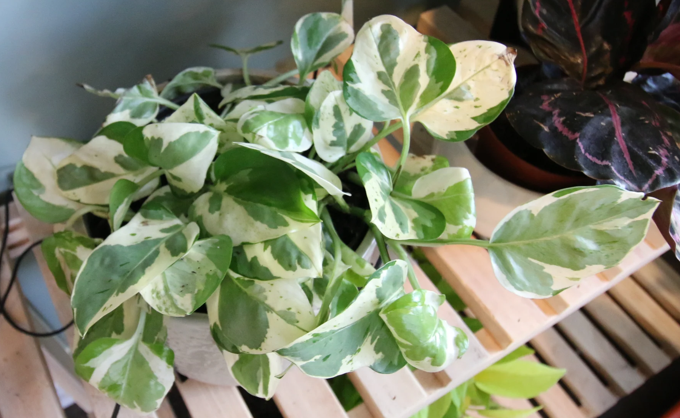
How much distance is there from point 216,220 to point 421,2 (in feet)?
2.02

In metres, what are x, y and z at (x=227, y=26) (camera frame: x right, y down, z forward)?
(-0.14, -0.23, 0.64)

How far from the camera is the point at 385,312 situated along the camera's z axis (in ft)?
1.08

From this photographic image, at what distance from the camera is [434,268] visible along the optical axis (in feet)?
2.54

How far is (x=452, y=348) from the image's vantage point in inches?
14.5

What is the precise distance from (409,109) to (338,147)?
0.20 ft

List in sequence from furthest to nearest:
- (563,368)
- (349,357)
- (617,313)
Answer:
1. (617,313)
2. (563,368)
3. (349,357)

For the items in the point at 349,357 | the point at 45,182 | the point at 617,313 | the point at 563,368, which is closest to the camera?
the point at 349,357

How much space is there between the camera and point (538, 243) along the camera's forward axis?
361 mm

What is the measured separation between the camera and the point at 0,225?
623mm

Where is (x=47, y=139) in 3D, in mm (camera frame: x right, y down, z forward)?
(-234, -55, 406)

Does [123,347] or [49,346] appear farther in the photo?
[49,346]

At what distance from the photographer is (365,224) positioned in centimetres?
45

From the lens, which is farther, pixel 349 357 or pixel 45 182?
pixel 45 182

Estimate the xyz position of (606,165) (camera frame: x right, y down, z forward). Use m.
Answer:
(0.19, -0.03, 0.36)

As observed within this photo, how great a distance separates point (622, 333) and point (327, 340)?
80 cm

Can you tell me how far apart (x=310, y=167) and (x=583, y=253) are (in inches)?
7.5

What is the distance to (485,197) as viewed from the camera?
531 mm

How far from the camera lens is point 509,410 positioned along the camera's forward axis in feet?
2.68

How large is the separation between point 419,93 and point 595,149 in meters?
0.13

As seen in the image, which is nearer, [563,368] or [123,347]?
[123,347]

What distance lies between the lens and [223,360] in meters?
0.47

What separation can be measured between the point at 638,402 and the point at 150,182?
1.14 meters
